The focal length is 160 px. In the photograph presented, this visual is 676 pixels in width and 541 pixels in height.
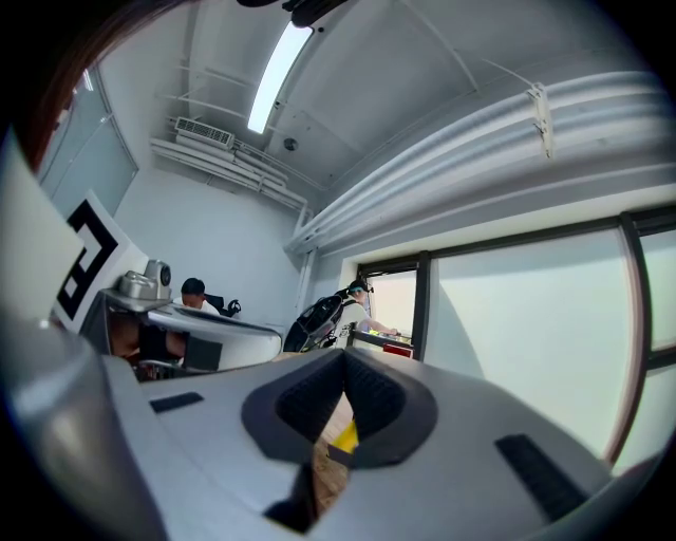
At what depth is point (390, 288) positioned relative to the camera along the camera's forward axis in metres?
1.79

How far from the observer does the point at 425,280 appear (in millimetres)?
1302

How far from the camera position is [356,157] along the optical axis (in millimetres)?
2054

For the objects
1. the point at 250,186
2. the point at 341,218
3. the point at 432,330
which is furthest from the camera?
the point at 250,186

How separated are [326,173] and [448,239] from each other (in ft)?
7.21

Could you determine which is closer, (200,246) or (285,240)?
(200,246)

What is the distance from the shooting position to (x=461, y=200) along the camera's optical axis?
3.003ft

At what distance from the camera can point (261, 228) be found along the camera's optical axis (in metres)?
2.34

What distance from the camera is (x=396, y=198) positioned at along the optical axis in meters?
1.04

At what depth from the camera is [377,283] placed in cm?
198.0

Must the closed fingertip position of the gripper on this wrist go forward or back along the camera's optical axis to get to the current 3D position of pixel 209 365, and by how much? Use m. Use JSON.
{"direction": "back", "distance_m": 0.033}

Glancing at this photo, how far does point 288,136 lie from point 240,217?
54.29 inches

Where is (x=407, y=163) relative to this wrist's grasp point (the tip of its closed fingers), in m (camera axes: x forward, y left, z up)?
(0.655, -0.370, 0.643)

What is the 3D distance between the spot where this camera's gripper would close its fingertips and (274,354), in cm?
5.3

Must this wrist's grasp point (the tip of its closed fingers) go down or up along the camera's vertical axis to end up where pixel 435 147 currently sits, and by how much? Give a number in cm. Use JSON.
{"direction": "up", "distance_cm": 66.2}

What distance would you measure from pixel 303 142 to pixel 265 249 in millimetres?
1712

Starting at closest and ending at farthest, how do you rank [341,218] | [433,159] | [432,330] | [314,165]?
[433,159] → [432,330] → [341,218] → [314,165]

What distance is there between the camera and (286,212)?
2605 millimetres

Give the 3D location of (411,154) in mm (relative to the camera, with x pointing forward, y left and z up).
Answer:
(721, -377, 622)

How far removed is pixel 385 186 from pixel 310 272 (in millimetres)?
1623

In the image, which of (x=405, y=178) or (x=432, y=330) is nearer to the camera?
(x=405, y=178)

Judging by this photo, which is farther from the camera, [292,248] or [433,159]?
[292,248]

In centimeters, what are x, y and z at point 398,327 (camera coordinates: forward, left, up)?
(156.9, -59.3, -61.8)

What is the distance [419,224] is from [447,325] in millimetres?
846

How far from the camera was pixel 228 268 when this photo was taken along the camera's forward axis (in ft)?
6.62

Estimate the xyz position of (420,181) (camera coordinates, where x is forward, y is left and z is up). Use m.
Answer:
(0.874, -0.496, 0.552)

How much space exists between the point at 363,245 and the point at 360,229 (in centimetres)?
19.2
